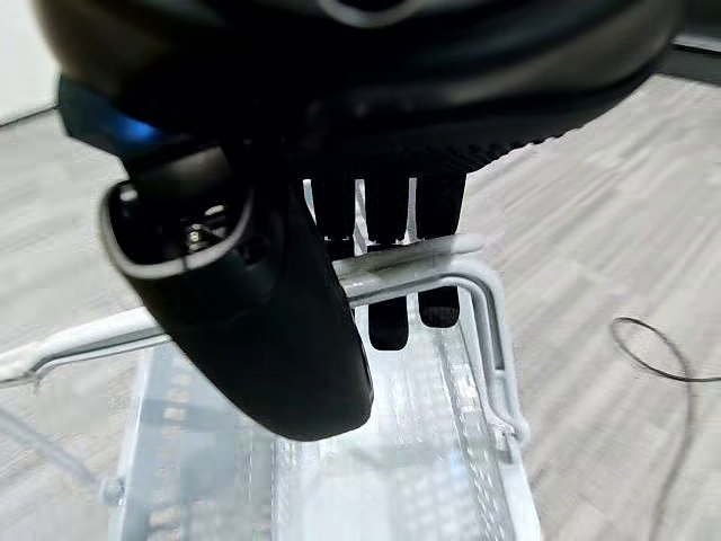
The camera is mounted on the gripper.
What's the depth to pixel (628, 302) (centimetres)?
79 centimetres
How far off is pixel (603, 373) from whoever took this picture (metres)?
0.69 metres
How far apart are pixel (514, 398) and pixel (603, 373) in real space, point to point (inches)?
28 inches
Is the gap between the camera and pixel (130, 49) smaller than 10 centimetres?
Yes
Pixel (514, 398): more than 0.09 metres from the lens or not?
Yes
